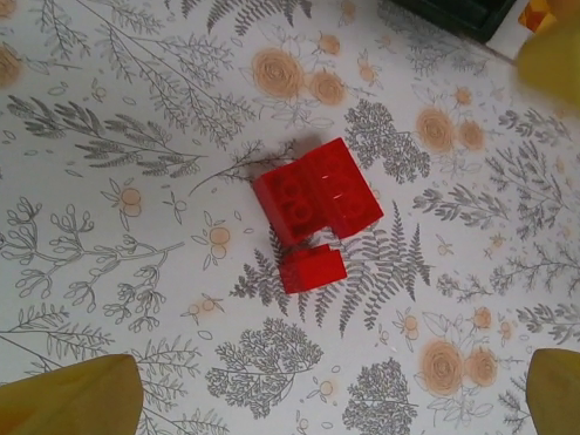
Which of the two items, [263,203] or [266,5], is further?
[266,5]

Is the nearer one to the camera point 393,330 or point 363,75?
point 393,330

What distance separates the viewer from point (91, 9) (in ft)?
0.962

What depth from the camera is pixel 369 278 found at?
33.1 centimetres

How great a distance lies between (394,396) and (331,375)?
0.053 metres

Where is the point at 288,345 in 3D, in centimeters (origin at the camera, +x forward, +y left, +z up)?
(29.8, 0.0, -8.3)

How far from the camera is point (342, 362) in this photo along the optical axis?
31.0 centimetres

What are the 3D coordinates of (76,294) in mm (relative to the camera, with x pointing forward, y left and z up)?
(259, 116, -42)

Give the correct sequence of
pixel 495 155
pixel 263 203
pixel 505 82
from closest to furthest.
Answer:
pixel 263 203
pixel 495 155
pixel 505 82

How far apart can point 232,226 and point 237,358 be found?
8.2cm

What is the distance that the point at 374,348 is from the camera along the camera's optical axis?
32.1 centimetres

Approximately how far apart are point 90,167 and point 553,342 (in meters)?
0.395

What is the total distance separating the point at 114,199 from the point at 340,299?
16.0 centimetres

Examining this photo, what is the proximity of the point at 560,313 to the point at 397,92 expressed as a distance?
251 millimetres

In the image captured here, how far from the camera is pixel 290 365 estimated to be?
296mm

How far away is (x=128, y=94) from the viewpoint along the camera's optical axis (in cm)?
29.2

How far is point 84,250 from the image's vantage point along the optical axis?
0.265 m

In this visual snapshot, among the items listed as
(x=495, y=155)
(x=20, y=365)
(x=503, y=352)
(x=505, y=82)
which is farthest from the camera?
(x=505, y=82)

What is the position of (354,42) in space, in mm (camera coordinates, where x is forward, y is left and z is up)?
(371, -54, 145)

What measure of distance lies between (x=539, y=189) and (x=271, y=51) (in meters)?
0.286

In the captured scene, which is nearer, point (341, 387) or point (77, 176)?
point (77, 176)

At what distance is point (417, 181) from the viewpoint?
1.204ft

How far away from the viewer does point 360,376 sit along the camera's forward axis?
0.313 metres
